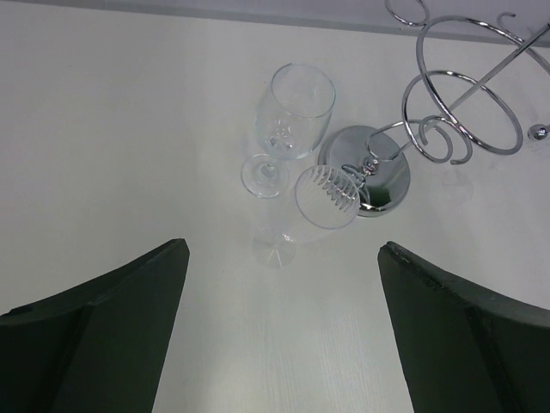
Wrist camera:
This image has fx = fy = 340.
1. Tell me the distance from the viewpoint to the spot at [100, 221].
I'd estimate 16.4 inches.
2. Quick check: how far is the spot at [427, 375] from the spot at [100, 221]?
roughly 16.3 inches
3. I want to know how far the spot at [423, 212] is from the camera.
It's 20.6 inches away.
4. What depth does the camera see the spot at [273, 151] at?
Somewhere near 14.4 inches.
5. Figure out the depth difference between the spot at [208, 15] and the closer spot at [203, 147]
3.5 inches behind.
